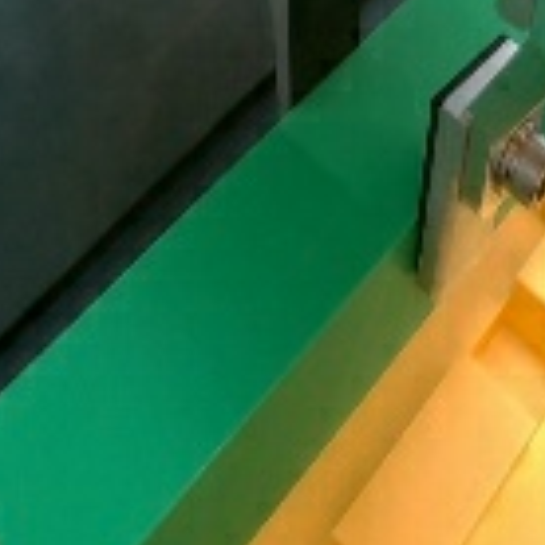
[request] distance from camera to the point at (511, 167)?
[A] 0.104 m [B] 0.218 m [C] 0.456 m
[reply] [A] 0.104 m
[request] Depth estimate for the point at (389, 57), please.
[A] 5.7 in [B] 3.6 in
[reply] [A] 5.7 in
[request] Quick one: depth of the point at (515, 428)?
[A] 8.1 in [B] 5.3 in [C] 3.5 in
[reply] [A] 8.1 in
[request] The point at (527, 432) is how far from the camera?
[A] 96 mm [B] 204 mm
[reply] [B] 204 mm
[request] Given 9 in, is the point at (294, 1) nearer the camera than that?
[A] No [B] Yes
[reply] [B] Yes
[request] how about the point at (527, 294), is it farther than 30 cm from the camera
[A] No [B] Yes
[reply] [A] No
